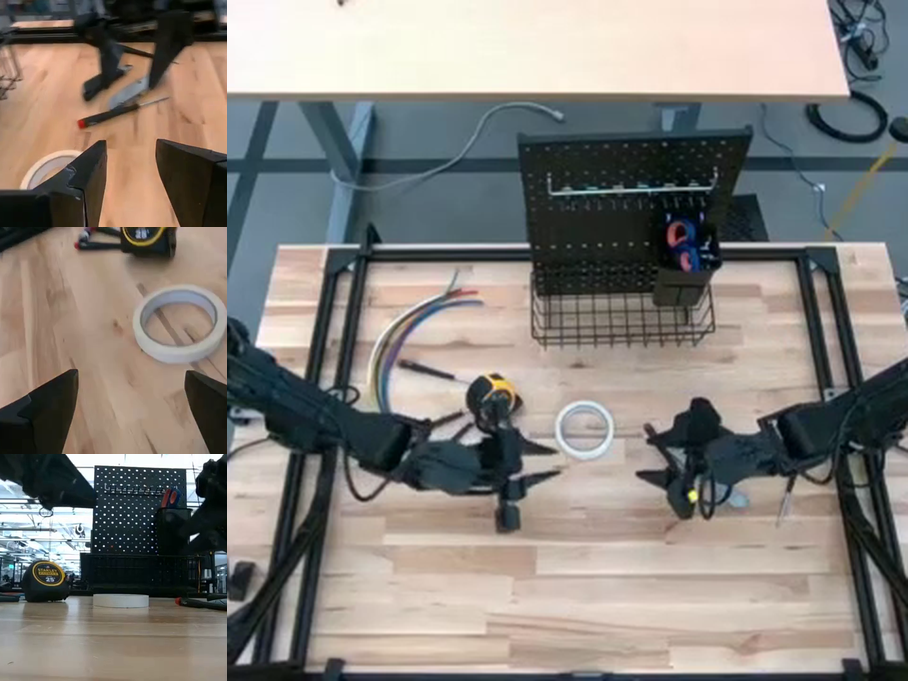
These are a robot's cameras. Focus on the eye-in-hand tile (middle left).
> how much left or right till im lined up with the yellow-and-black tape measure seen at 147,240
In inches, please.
right by 1.4 inches
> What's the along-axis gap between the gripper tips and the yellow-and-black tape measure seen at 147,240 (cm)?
~22.2 centimetres
